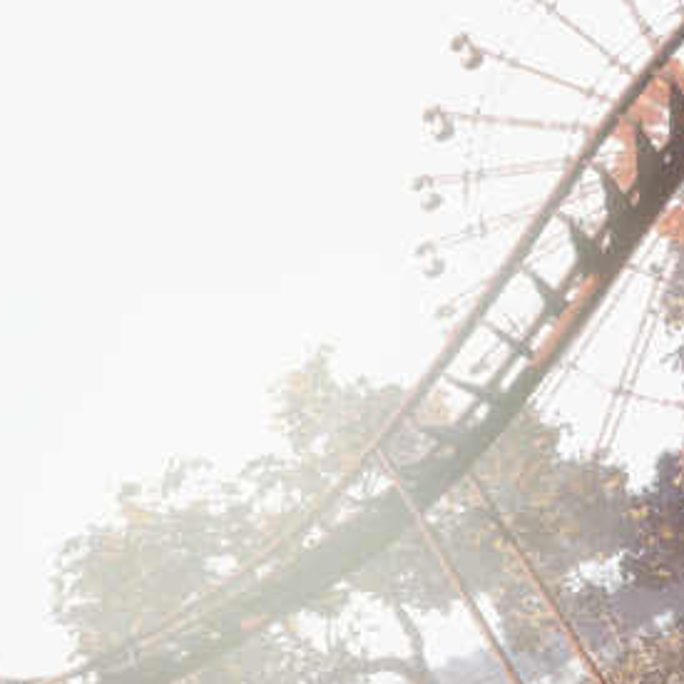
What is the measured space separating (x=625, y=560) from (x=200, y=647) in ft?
242

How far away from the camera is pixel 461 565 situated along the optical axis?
2749 inches

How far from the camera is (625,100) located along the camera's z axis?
13492 millimetres

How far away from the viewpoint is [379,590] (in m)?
58.9

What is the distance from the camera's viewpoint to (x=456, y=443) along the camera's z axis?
44.2 feet

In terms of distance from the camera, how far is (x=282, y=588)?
16058 millimetres

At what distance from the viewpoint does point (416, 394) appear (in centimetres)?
1294

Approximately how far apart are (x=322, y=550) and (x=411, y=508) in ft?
9.50

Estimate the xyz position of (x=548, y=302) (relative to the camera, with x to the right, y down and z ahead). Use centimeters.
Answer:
(307, -54, 1341)

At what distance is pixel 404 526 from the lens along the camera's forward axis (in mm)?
14310

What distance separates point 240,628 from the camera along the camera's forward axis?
651 inches

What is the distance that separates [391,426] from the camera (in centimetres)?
1317

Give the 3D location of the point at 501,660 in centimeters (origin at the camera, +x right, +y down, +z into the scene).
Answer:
(218, 468, 1185)

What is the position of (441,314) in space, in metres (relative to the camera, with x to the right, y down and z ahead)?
(7.28, -1.81, 67.58)
